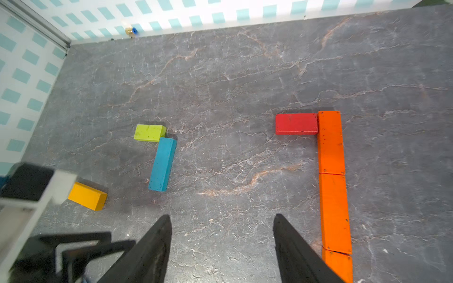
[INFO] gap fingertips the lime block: 0.27 meters
